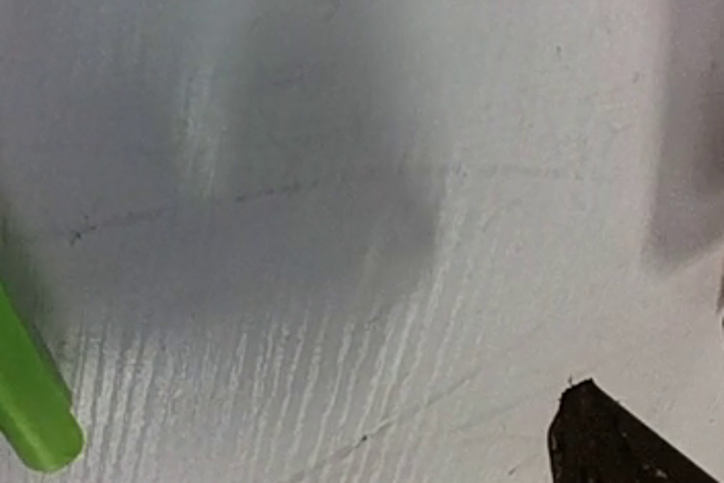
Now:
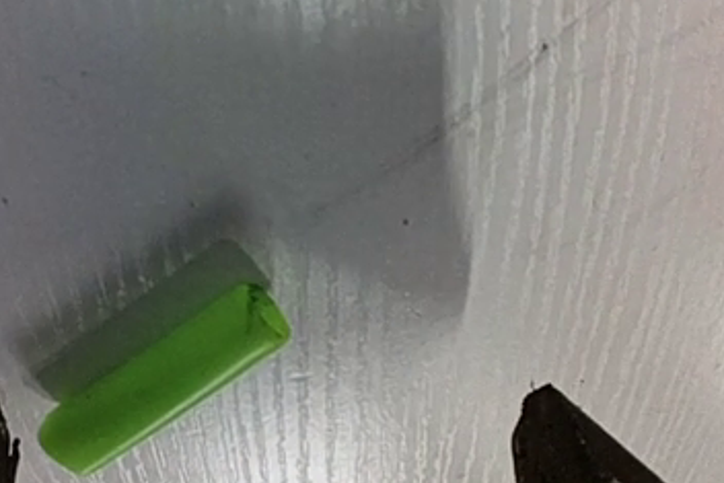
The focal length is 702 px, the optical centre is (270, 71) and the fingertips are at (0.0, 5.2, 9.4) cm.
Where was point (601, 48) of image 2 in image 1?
[404, 437]
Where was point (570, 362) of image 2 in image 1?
out of view
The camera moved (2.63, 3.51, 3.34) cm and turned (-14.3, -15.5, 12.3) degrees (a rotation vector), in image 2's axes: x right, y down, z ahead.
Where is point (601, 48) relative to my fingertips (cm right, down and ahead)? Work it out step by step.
Same point in image 1: (404, 437)
Lens distortion: too large to triangulate
Estimated depth ≈ 9.7 cm
Right of the camera ≈ 4.9 cm
Down from the camera ≈ -0.3 cm
Offset = (right, down, depth) - fingertips = (4.9, -0.3, 9.7) - (0.0, 5.2, 9.4) = (4.9, -5.5, 0.3) cm
Between the fingers? no
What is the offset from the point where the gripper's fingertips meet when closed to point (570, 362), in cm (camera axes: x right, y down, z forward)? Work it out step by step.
Same point in image 1: out of view, so can't triangulate
Estimated depth ≈ 12.3 cm
Right of the camera ≈ 6.0 cm
Down from the camera ≈ 5.8 cm
Offset = (right, down, depth) - fingertips = (6.0, 5.8, 12.3) - (0.0, 5.2, 9.4) = (6.0, 0.6, 2.9) cm
Between the fingers? no
